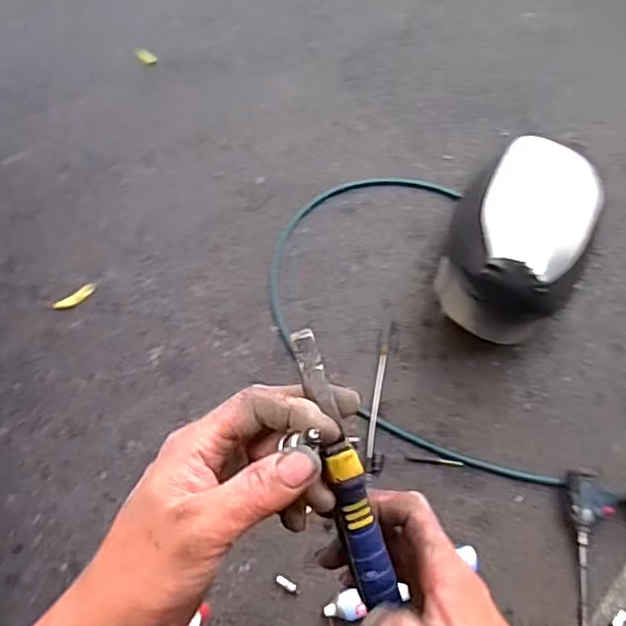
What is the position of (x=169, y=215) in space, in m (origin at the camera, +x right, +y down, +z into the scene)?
(-0.362, -0.245, 1.550)

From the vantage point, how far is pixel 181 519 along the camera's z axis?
267mm

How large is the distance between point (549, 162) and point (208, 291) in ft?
2.917

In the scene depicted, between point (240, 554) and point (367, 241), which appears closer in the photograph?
point (240, 554)

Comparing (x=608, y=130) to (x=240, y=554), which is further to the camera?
(x=608, y=130)

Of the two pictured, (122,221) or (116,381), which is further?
(122,221)

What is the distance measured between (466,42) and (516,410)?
1125 millimetres

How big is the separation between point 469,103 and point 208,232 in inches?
33.28

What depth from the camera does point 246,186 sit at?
157.4 cm

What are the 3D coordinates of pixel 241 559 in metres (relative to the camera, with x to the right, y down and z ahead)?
(-0.145, 0.503, 1.252)

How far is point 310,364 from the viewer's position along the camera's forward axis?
304mm

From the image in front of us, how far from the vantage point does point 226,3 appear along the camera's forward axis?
181.6cm

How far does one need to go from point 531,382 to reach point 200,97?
1.146 metres

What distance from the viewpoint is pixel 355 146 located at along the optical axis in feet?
5.435

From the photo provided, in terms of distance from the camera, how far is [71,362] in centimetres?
137.4

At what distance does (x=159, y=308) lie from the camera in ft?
4.759

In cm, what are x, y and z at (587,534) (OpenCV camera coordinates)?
(58.7, 47.4, 127.4)

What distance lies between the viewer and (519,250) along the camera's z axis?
3.963 ft

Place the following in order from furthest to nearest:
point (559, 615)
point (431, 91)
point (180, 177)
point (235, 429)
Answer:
1. point (431, 91)
2. point (180, 177)
3. point (559, 615)
4. point (235, 429)

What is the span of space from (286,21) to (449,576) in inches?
70.72

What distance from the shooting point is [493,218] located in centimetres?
130.2

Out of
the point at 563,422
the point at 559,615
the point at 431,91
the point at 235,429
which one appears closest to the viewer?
the point at 235,429

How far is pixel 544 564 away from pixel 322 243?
35.15 inches
